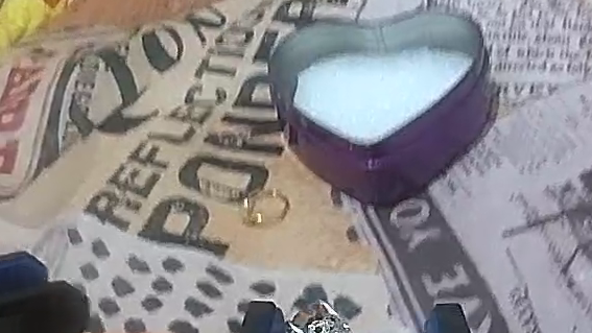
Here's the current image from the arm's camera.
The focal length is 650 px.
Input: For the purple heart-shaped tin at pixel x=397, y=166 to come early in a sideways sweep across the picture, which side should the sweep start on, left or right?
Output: right
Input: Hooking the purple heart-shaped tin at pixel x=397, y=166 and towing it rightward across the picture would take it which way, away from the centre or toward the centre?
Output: away from the centre
